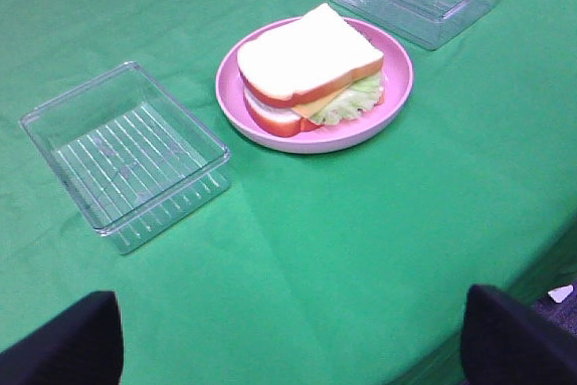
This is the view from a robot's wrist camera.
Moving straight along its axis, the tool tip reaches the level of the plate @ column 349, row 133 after thirty-seven centimetres.
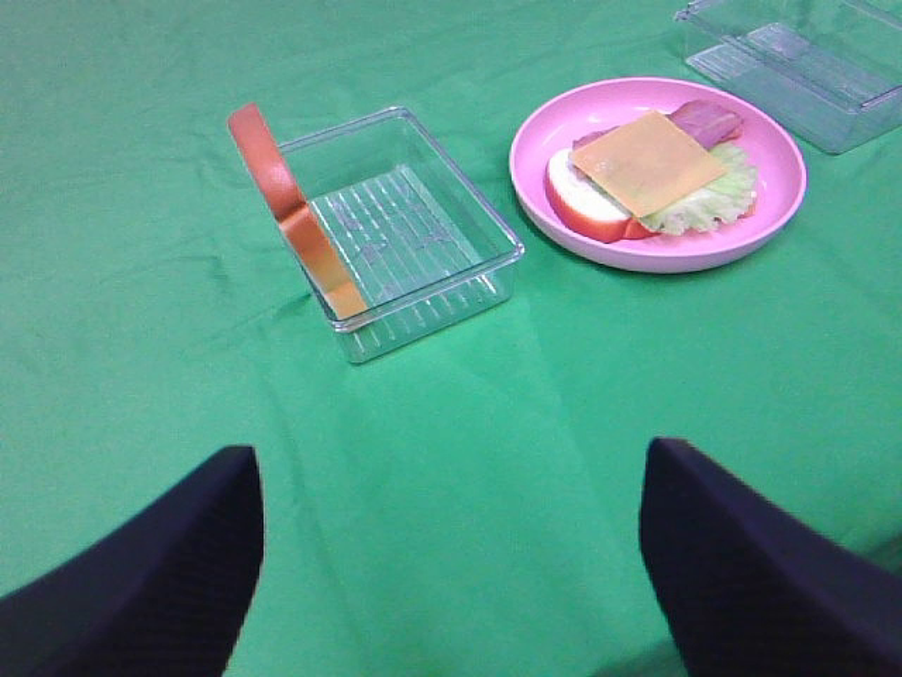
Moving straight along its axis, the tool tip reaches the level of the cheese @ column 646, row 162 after forty-one centimetres.
